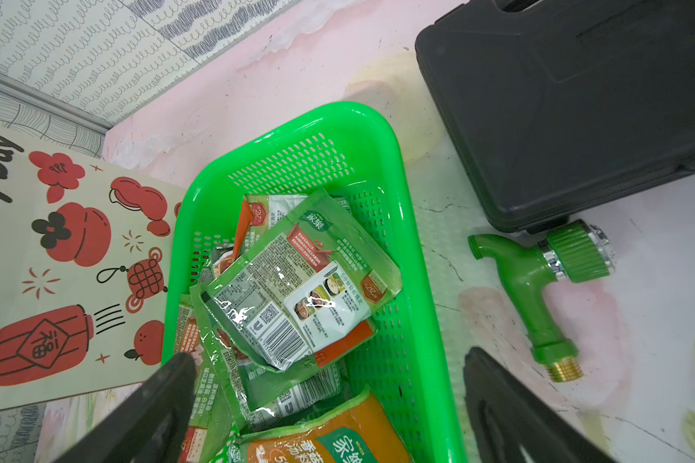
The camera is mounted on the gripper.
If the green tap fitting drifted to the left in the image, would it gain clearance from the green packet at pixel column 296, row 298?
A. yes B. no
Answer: B
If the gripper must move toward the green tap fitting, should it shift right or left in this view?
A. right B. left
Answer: A
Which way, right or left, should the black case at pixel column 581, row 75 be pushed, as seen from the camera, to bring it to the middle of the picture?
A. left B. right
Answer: A
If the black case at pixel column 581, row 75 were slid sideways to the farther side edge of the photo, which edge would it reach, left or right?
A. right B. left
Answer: B
